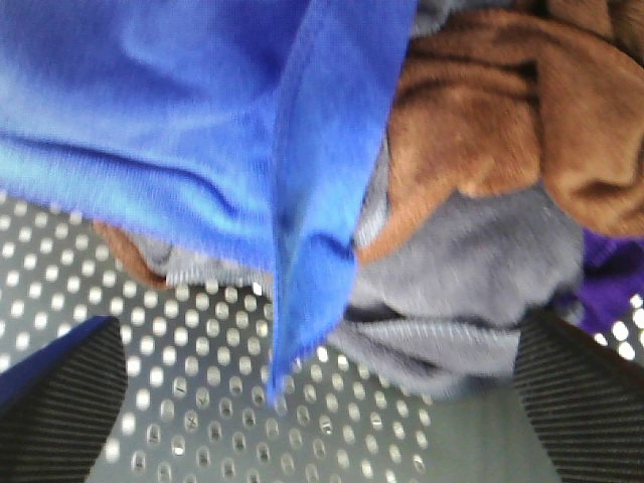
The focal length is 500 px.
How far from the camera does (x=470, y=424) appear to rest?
0.733 ft

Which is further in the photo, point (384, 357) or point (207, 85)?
point (384, 357)

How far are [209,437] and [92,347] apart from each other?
11.0 centimetres

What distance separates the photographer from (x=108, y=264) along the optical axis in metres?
0.229

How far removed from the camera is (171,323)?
0.221m

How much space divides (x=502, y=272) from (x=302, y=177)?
0.279ft

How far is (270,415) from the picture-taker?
0.681ft

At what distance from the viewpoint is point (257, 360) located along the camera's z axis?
0.221 m

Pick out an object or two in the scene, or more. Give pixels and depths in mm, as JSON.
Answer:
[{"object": "grey perforated basket", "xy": [220, 403], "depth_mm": 206}, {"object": "blue towel", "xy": [201, 131], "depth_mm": 175}]

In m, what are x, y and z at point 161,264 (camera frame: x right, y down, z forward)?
(-0.068, 0.019, 0.214)

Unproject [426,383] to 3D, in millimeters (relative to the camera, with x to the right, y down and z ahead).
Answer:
(46, 72, 218)

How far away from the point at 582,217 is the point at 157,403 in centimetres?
17.2

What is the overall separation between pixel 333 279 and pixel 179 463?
3.65 inches

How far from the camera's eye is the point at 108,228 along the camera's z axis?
0.742 feet

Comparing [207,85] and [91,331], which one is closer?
[91,331]

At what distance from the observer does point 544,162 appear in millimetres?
163

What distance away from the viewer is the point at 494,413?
226mm

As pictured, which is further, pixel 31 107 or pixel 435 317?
pixel 435 317
